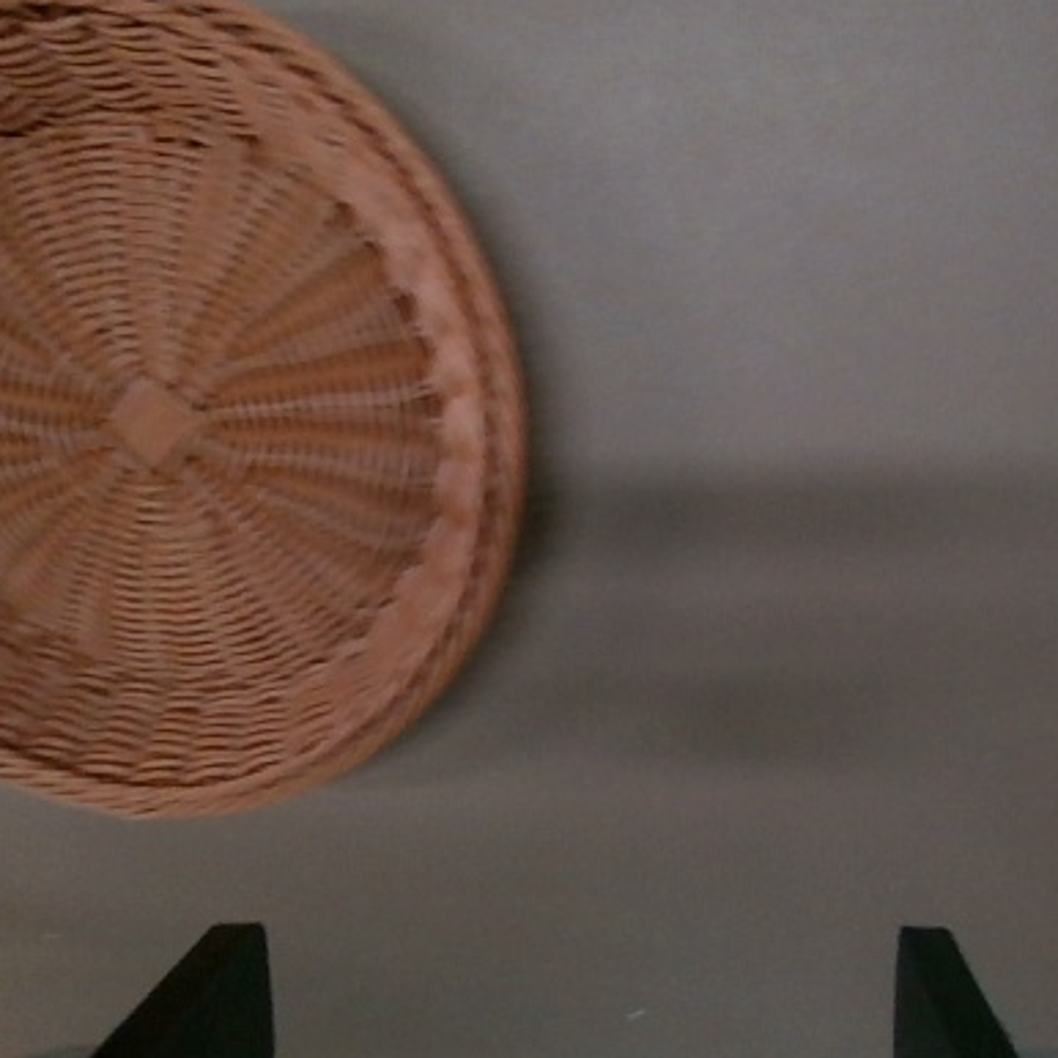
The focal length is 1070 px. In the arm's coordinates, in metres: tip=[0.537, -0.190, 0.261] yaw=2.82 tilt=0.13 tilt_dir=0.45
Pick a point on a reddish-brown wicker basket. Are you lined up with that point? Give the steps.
Reddish-brown wicker basket: at (154, 393)
Where the gripper would land: (696, 565)
Error right in the picture ≈ -0.205 m
Error up in the picture ≈ 0.069 m
Picture right, in the arm's axes = (cos(yaw), sin(yaw)) = (cos(2.82), sin(2.82)) = (-0.949, 0.316)
Picture up, in the arm's axes = (-sin(yaw), cos(yaw)) = (-0.316, -0.949)
Move = error right × picture right + error up × picture up = -0.205 × (-0.949, 0.316) + 0.069 × (-0.316, -0.949) = (0.173, -0.130) m
Target = tip + move = (0.537, -0.190) + (0.173, -0.130) = (0.710, -0.320) m
Length of the move = √(0.173² + (-0.130)²) = 0.216 m
Lined up (within 0.02 m)? 0.216 ≥ 0.02, so no
